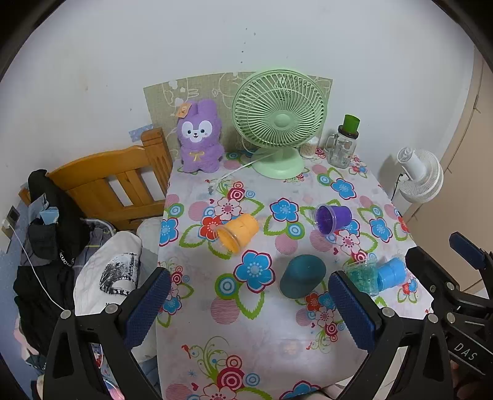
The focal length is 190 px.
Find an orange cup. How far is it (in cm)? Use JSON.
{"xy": [238, 233], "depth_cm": 37.2}
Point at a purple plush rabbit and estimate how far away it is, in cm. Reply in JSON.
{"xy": [200, 138], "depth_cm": 50.2}
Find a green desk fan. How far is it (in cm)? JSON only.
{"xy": [279, 123], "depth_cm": 37.4}
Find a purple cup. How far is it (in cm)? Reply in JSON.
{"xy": [333, 218], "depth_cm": 38.6}
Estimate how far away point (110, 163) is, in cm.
53.0
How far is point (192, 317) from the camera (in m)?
0.33
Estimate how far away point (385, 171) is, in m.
0.86
